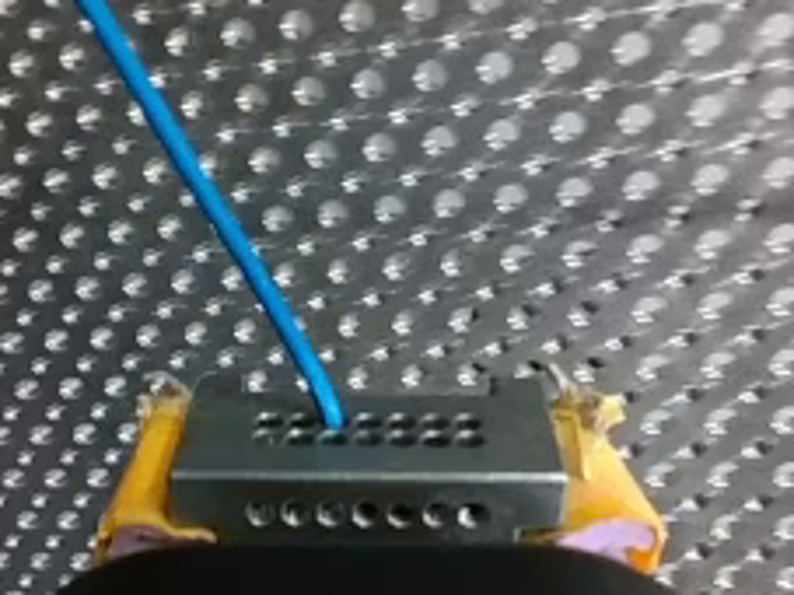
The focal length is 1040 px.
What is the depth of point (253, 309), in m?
0.37
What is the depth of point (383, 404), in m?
0.13
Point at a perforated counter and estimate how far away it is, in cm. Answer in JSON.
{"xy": [764, 201], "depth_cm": 30.9}
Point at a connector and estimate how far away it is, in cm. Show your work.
Position in the image: (362, 484)
Endpoints: (172, 466), (561, 461)
Apparent size = sqrt((561 - 172)^2 + (466 - 461)^2) = 389 px
Physical size ≈ 4.5 cm
Depth = focal length * physical size / apparent size = 1040 * 4.5 / 389 = 12.0 cm
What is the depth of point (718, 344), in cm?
33.0
